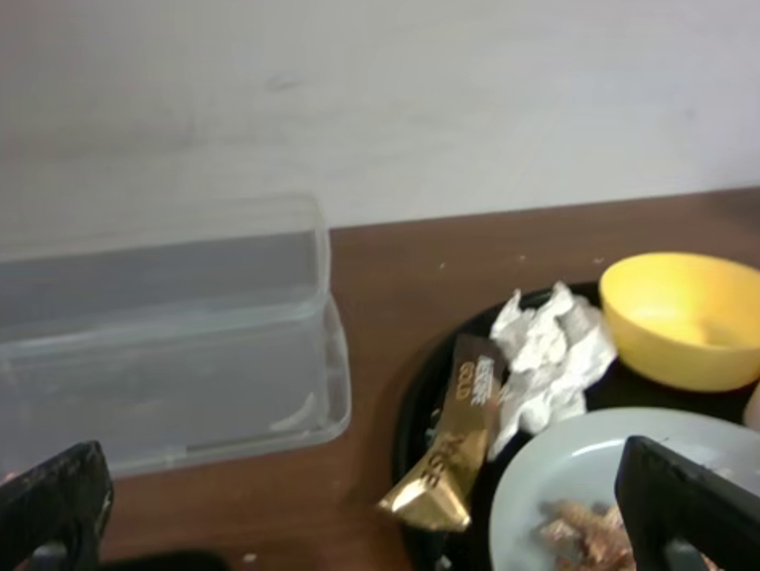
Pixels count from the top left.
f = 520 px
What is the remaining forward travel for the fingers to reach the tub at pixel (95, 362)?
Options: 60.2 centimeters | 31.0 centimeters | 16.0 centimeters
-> 16.0 centimeters
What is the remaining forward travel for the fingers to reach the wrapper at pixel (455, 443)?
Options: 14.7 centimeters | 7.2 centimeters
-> 14.7 centimeters
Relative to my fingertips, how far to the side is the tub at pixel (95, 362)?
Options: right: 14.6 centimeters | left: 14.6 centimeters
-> left: 14.6 centimeters
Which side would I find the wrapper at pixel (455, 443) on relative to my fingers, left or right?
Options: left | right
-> right
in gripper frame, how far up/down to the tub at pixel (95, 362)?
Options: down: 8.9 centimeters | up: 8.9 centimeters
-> down: 8.9 centimeters
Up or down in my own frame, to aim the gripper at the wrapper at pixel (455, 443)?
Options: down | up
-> down
